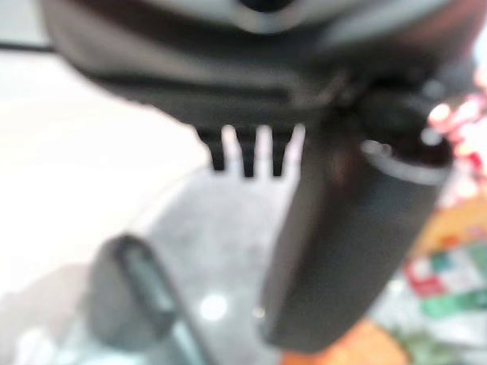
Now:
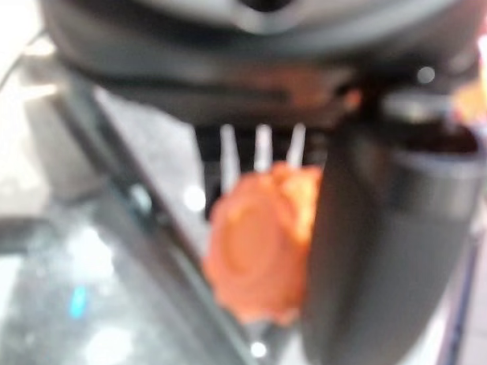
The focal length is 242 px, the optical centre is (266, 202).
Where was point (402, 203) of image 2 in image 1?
on the gripper
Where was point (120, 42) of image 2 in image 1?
on the gripper
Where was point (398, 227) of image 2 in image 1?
on the gripper
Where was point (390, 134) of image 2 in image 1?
on the gripper
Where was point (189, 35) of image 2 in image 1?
on the gripper
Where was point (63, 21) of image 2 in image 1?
on the gripper
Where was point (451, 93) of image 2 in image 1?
on the gripper
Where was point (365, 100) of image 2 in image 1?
on the gripper
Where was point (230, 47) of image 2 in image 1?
on the gripper
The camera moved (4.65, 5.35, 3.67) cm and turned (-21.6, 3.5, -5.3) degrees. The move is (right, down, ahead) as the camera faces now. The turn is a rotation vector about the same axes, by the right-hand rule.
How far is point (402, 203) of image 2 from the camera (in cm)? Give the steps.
Match in image 1: it moves with the camera, so can't triangulate
Estimated depth ≈ 4.7 cm
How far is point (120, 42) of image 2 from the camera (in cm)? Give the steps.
Match in image 1: it moves with the camera, so can't triangulate
Estimated depth ≈ 4.3 cm
